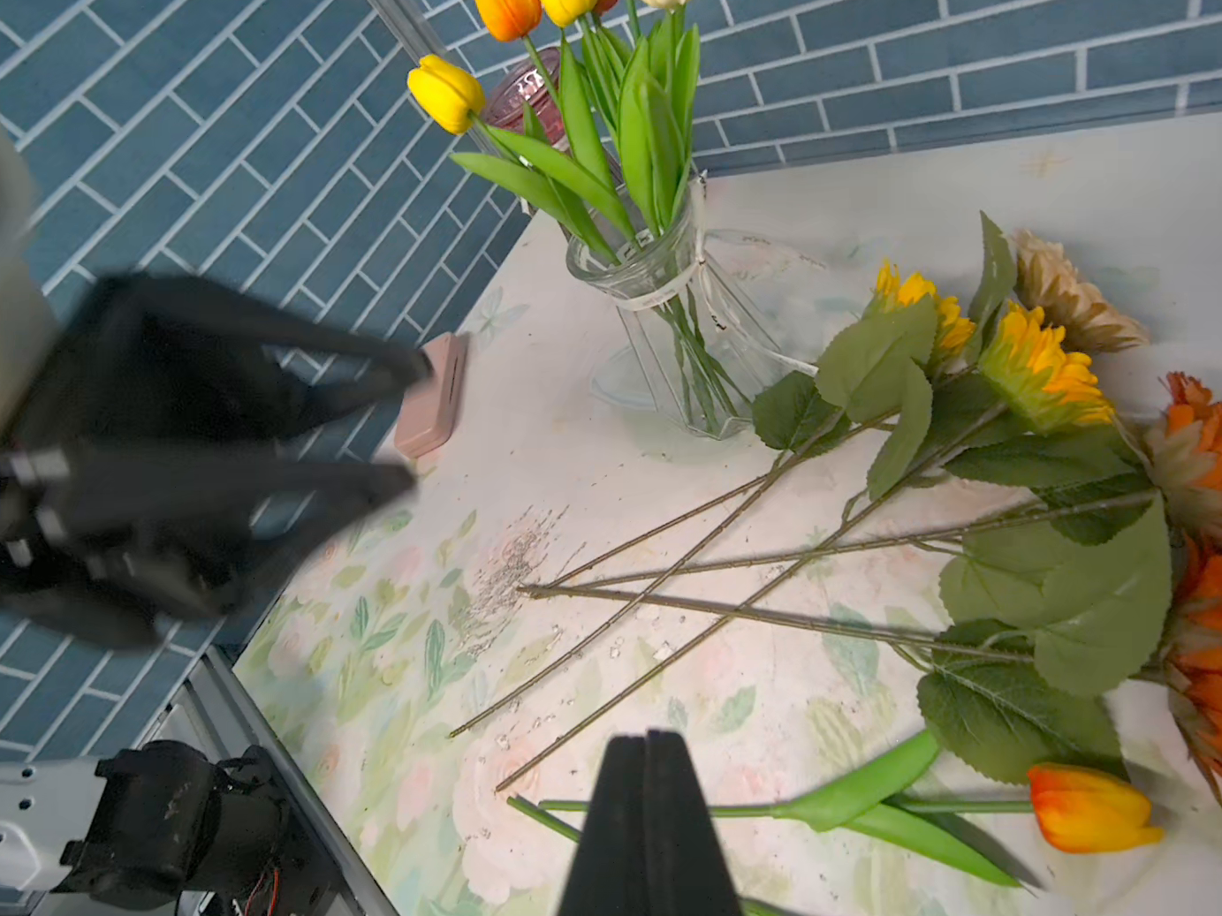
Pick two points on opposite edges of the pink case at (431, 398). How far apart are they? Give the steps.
Real size ≈ 15.7 cm
Opposite edges: (418, 456), (448, 333)
Size in pixels = √((448 − 418)² + (456 − 333)²) = 127 px
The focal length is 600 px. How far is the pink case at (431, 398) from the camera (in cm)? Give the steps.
Distance = focal length × real size / size in pixels = 600 × 15.7 / 127 = 74.2 cm
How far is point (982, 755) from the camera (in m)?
0.292
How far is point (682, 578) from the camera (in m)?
0.444
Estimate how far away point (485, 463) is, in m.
0.635
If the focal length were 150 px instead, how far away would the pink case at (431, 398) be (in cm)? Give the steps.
Distance = focal length × real size / size in pixels = 150 × 15.7 / 127 = 18.5 cm
